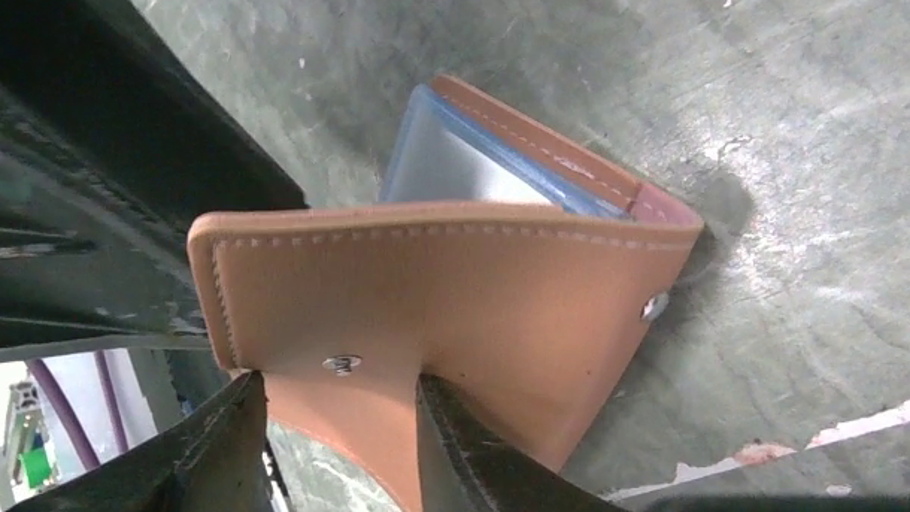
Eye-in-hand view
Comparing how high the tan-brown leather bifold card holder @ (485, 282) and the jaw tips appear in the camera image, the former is higher.
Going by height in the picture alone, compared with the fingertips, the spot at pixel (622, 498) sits lower.
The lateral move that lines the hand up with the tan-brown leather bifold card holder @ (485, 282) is 0.027m to the right.
